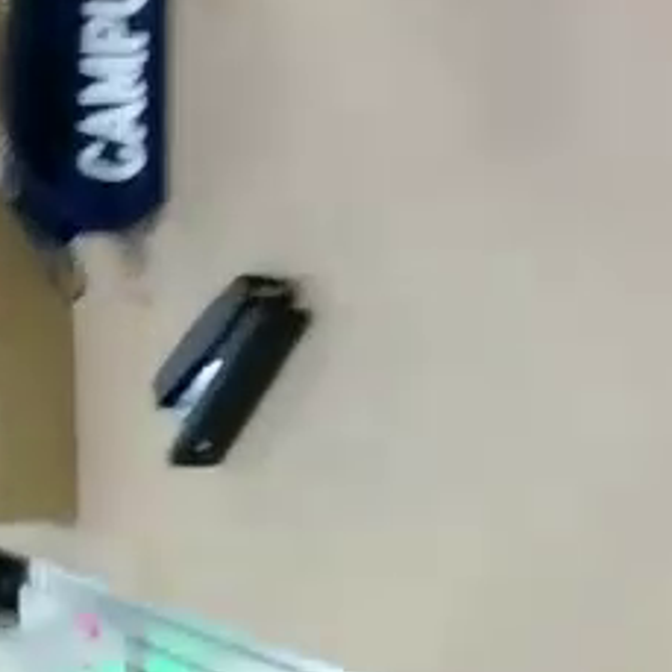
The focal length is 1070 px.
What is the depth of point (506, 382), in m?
0.42
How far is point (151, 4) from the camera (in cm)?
61.7
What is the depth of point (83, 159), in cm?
61.9
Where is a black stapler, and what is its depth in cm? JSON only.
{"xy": [224, 365], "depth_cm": 53.9}
